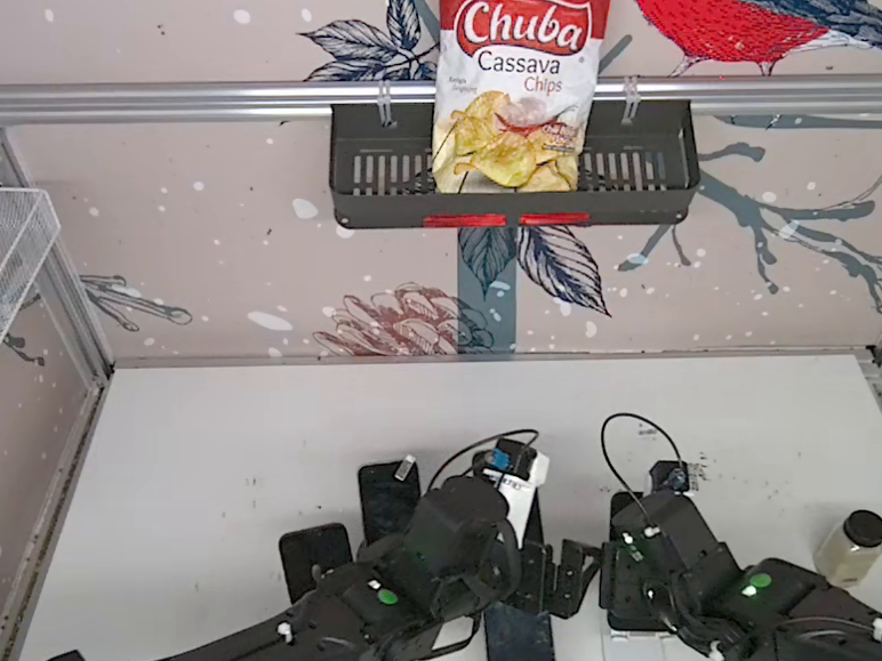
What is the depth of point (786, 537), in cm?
105.3
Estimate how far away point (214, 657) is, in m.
0.51
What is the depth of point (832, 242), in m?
1.14
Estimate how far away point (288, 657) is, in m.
0.54
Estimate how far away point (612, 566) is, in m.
0.80
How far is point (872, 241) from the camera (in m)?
1.13
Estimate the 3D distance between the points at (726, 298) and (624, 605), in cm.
61.0
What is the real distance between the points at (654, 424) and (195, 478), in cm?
62.9
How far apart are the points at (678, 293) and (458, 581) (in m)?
0.71
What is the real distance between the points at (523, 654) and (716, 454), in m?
0.44
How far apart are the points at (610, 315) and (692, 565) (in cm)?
64.9
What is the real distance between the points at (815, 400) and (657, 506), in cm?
64.0
